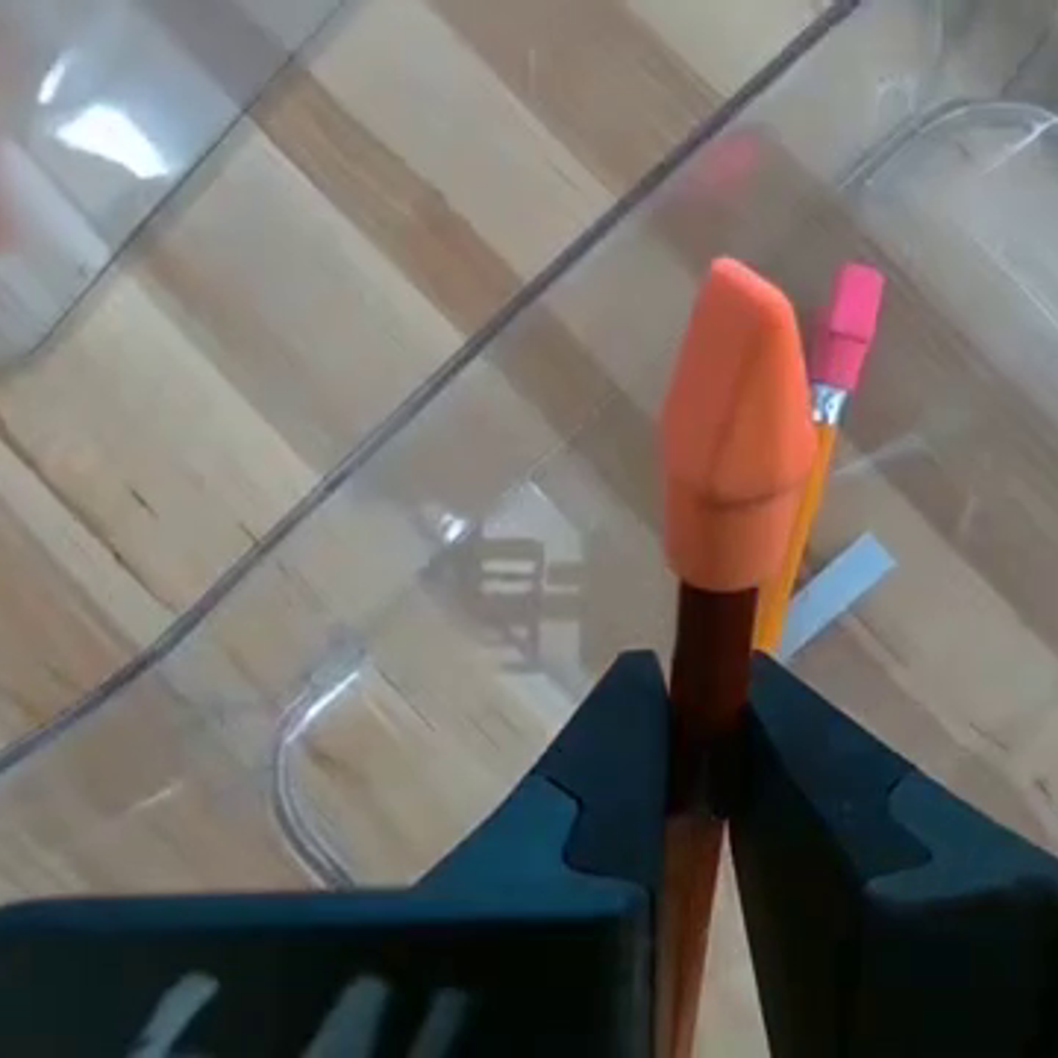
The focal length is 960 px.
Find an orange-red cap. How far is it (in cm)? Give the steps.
Location: (733, 421)
Edge pixels: (662, 424), (812, 424)
Apparent size = 812 - 662 = 150 px
Actual size ≈ 1.3 cm
Depth = focal length × actual size / apparent size = 960 × 1.3 / 150 = 8.3 cm
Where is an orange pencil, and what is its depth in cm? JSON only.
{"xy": [839, 354], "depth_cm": 20.5}
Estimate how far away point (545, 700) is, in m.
0.214
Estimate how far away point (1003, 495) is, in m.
0.206
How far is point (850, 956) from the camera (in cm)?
6.1
